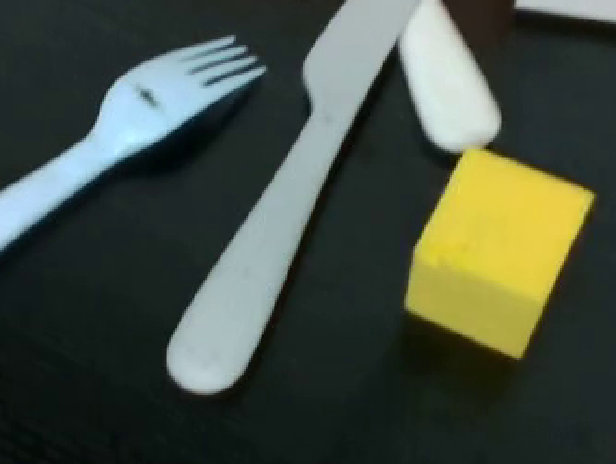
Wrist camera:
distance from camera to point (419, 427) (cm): 29.2
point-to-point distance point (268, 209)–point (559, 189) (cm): 8.1
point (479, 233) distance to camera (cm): 28.1
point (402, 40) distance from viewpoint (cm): 34.9
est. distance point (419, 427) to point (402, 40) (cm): 12.3
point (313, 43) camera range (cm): 35.0
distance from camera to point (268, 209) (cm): 32.0
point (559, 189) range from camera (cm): 28.6
